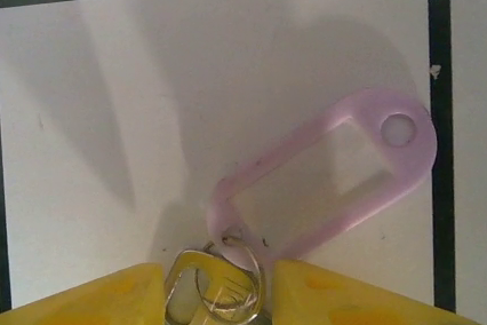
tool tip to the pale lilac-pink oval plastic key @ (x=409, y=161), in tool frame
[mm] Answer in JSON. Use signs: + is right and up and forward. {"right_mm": 37, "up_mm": 26, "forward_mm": 6}
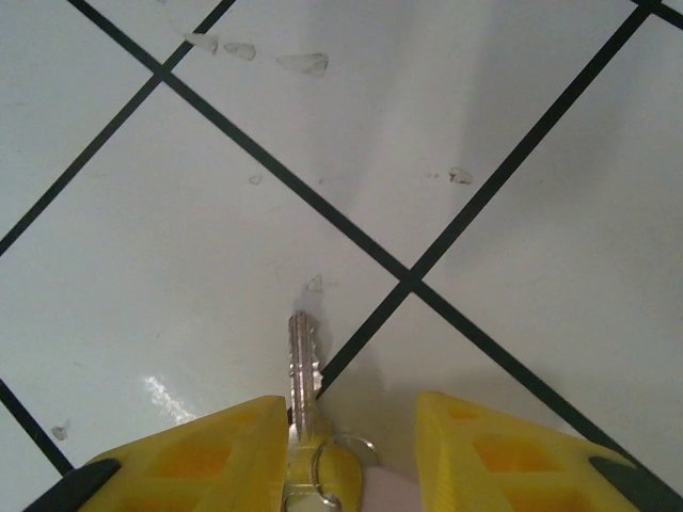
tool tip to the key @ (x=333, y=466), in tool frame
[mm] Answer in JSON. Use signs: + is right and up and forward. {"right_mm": -4, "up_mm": -18, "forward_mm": 1}
